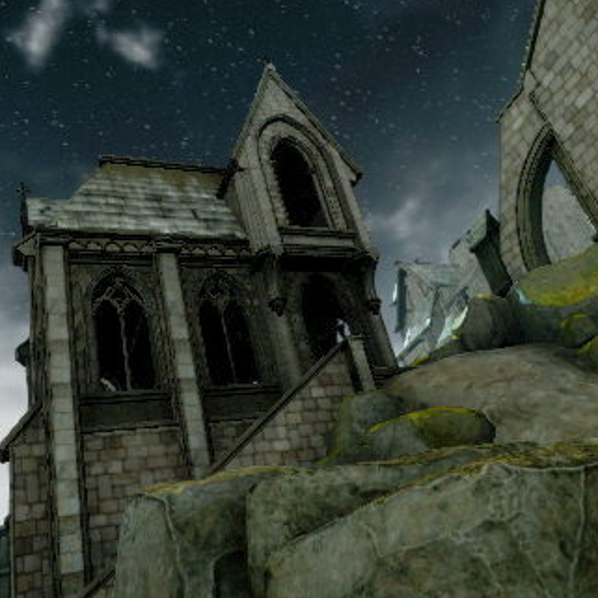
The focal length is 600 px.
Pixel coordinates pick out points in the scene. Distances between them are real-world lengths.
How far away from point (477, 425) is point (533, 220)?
1199 cm

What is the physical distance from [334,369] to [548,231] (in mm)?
39681

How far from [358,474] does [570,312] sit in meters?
11.9

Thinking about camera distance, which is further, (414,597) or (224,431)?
(224,431)

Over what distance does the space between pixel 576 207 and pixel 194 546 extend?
52.1 meters

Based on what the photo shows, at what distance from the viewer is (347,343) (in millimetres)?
16677

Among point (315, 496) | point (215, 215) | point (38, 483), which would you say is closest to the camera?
point (315, 496)

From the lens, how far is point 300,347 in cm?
1978

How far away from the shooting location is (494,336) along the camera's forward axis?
16326 millimetres

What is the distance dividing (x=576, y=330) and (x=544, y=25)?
1197 cm

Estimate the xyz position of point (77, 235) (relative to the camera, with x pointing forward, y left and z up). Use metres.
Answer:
(18.55, 6.79, 1.87)

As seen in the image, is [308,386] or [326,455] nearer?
[326,455]

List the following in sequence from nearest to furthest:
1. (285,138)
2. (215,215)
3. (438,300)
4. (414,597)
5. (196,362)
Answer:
(414,597), (196,362), (215,215), (285,138), (438,300)

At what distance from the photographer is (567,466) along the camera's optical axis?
11.3 feet

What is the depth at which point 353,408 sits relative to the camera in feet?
47.0

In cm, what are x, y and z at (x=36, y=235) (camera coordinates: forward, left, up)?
(1791, 775, 180)

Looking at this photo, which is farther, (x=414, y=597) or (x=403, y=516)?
(x=403, y=516)

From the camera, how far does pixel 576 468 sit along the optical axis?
341 cm

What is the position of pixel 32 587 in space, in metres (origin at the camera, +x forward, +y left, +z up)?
(13.06, 5.94, -6.48)

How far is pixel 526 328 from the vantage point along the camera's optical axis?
1688cm

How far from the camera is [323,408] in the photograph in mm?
15626

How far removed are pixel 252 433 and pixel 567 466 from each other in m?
11.6

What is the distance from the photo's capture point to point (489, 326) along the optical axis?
1645cm
